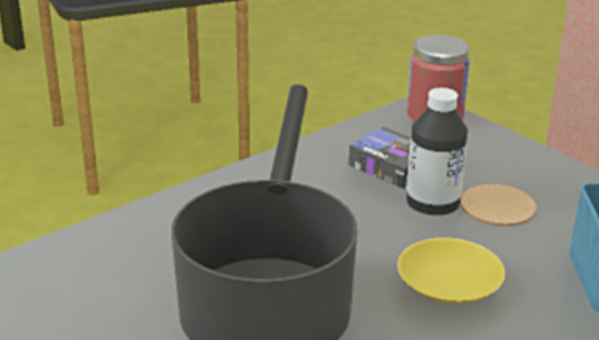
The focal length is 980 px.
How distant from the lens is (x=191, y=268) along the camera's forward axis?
849 millimetres

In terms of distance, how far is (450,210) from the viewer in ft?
3.60

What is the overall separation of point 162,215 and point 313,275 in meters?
0.30

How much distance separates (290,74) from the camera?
2940mm

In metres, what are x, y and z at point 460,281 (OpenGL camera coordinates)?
(0.162, -0.112, -0.980)

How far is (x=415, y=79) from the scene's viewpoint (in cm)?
126.1

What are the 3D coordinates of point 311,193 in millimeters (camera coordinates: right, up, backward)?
(12, -23, -960)

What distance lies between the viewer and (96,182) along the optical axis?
2.31 meters

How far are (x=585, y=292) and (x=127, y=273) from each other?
46.2cm

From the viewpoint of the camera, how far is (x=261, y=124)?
8.700ft

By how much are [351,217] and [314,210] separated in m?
0.06

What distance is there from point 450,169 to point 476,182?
106mm

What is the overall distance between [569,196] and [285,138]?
14.00 inches

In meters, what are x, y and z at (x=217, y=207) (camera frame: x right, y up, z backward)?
(-0.081, -0.037, -0.963)

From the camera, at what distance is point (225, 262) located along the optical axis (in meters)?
1.00

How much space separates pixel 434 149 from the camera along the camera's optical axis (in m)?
1.05

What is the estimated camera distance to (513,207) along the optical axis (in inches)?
43.47
